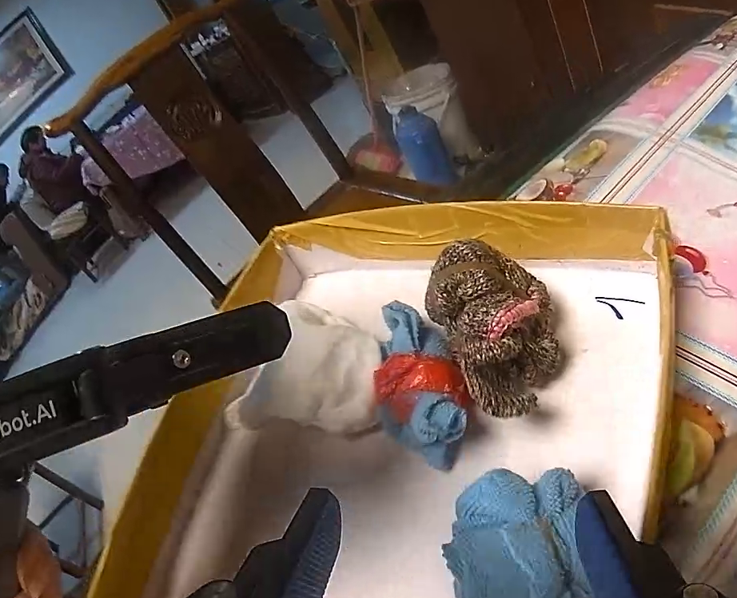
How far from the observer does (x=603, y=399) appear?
0.18 metres

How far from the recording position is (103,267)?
3511 millimetres

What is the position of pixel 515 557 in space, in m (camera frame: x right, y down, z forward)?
(0.041, 0.076, 0.125)

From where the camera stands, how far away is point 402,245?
0.914ft

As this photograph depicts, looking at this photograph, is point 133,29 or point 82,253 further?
point 133,29

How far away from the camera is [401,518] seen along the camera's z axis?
19.1 centimetres

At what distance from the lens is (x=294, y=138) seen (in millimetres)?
3153

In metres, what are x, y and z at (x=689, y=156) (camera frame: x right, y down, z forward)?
(0.199, -0.100, 0.257)

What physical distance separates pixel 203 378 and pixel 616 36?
145.6 centimetres

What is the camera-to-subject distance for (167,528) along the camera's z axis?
232mm

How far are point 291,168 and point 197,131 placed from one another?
6.460ft

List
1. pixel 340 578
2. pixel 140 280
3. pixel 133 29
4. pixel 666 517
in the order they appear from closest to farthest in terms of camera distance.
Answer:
pixel 666 517
pixel 340 578
pixel 140 280
pixel 133 29

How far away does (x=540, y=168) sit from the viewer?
317 mm

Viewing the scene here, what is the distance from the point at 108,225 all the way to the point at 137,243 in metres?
0.28

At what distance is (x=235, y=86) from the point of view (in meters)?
3.52

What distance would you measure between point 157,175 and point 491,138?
2717mm

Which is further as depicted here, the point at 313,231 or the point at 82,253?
the point at 82,253

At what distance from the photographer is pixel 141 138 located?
3.12 metres

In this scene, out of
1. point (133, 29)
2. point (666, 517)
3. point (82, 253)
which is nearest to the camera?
point (666, 517)

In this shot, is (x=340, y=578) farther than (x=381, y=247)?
No

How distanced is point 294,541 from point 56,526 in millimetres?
2171

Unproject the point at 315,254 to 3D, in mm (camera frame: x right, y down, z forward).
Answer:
(-34, -29, 314)

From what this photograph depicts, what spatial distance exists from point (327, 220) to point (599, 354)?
17.0 centimetres
